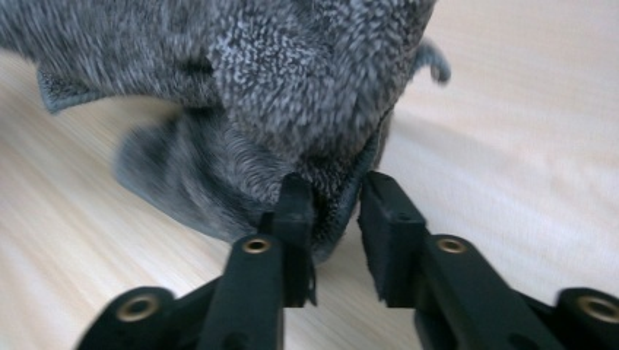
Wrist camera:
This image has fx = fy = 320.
What depth would a depth sensor at the camera report for point column 478, row 120? I need it in inches. 6.6 inches
What's the length of the vector from point column 380, row 185 to point column 98, row 64? I need it in inches. 4.1 inches
Of the two, point column 454, row 222 and point column 380, row 185, which is closest to the camera? point column 380, row 185
What is the direct line distance between point column 307, row 181 and point column 349, row 280? I need it in inches. 2.6 inches
